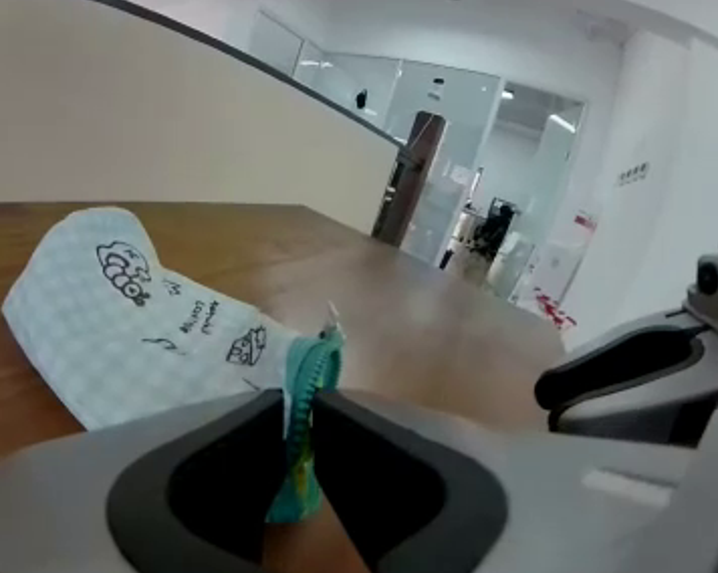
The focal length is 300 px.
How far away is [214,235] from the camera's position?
360 millimetres

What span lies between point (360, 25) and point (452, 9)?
125.8 cm

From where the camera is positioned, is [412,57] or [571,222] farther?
[412,57]

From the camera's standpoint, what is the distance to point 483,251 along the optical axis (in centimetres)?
396.5

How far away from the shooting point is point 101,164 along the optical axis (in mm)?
287

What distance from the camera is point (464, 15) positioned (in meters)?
2.686

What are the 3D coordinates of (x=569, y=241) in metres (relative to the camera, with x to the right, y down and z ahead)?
(1.763, -0.328, 2.321)

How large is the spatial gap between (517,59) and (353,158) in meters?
3.334

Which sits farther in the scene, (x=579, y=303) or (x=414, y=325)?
(x=579, y=303)

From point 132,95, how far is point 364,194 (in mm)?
803

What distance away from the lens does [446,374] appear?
0.268 meters

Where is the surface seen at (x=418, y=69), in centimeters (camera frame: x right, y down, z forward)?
(83.5, -267.2, 324.1)

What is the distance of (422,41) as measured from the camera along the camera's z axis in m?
3.024

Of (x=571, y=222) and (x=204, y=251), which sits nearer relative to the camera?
(x=204, y=251)

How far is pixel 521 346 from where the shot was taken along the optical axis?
385mm

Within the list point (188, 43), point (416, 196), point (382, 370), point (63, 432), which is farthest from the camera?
point (416, 196)

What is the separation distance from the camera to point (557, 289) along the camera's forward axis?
2391 millimetres

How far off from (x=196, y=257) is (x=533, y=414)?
35.7 cm

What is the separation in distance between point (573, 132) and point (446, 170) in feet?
5.033

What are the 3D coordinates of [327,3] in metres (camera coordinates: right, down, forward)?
(-0.295, -3.973, 3.177)

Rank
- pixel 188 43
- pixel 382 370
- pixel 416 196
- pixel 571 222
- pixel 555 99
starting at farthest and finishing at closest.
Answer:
pixel 555 99 → pixel 571 222 → pixel 416 196 → pixel 188 43 → pixel 382 370

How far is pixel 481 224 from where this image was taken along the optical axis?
12.721 ft

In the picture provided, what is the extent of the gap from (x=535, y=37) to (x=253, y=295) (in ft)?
13.366
